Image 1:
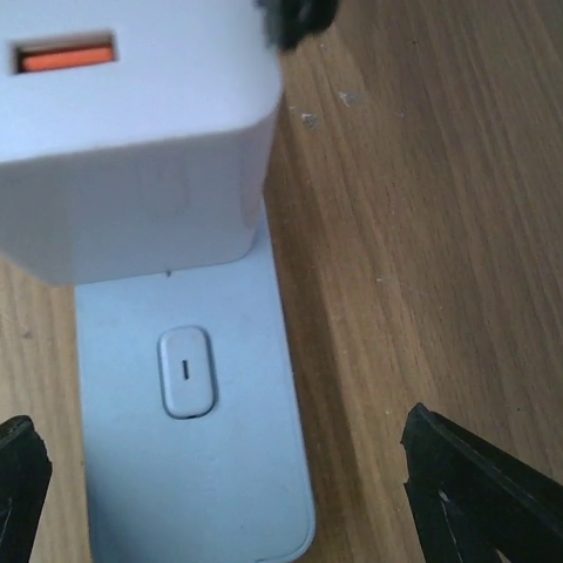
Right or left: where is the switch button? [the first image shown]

Left

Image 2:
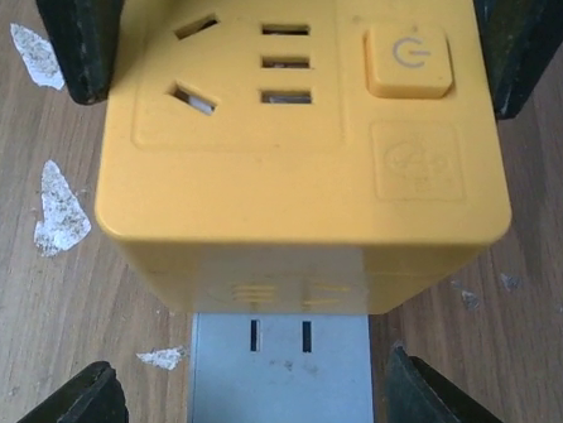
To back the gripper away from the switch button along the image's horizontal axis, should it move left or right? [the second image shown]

Left

